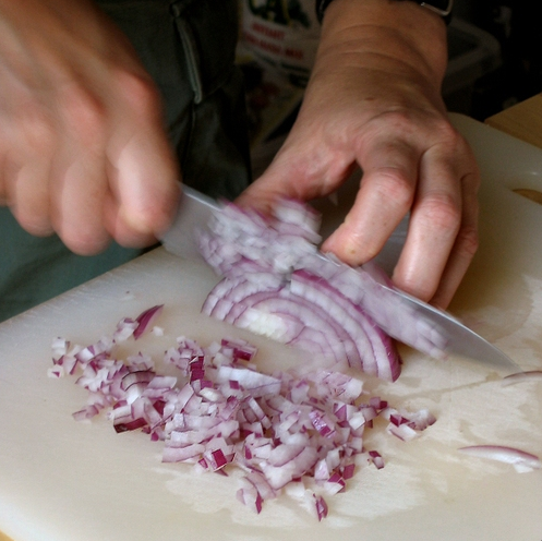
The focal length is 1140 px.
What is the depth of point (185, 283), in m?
0.635
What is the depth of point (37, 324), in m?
0.599
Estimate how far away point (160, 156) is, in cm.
49.3
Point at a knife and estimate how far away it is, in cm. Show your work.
Position in the image: (399, 300)
Edges: (177, 215), (517, 365)
Span in the image = sqrt((517 - 177)^2 + (365 - 215)^2) = 372 px
Actual span ≈ 18.0 cm
Depth = focal length * actual span / span in the image = 1140 * 18.0 / 372 = 55.2 cm
